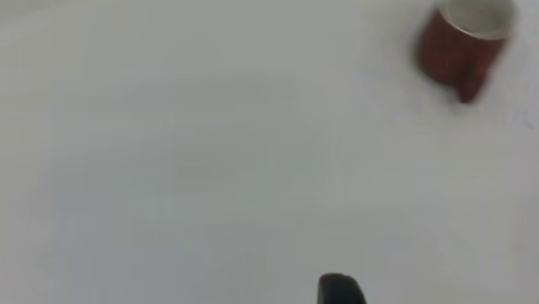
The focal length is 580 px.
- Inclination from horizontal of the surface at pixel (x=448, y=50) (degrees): 87
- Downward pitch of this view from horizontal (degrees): 64
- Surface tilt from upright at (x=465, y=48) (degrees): 2
